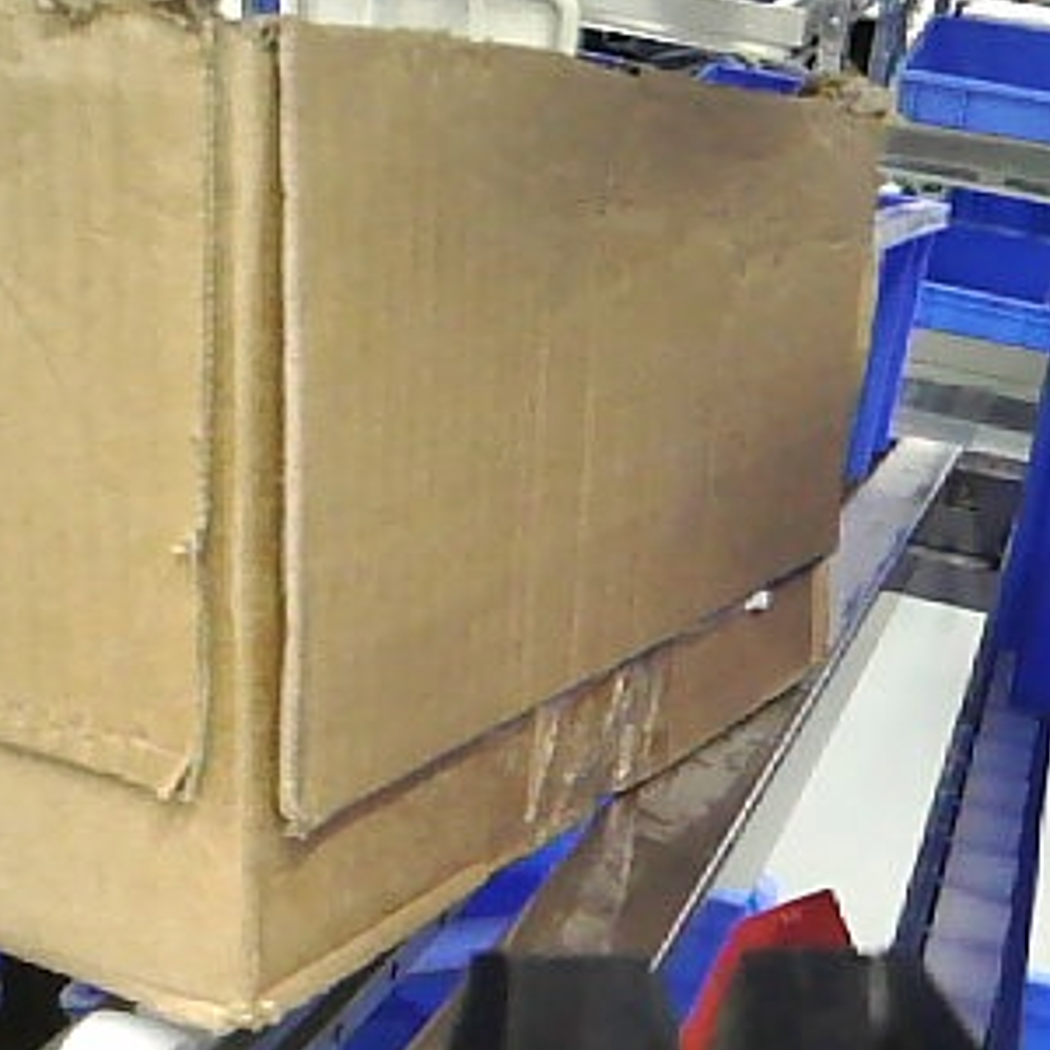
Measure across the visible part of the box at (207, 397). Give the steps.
Actual size ≈ 19.9 cm
Edge pixels: (176, 1015), (227, 22)
Size in the image = √((227 − 176)² + (1015 − 22)²) = 994 px
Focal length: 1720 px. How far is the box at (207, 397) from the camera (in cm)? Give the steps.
Distance from the camera = focal length × actual size ÷ size in the image = 1720 × 19.9 ÷ 994 = 34.4 cm
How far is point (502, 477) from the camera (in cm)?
39.4
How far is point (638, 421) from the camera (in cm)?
45.3
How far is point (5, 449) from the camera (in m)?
0.337
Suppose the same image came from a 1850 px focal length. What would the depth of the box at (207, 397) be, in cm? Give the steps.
Distance from the camera = focal length × actual size ÷ size in the image = 1850 × 19.9 ÷ 994 = 37.0 cm
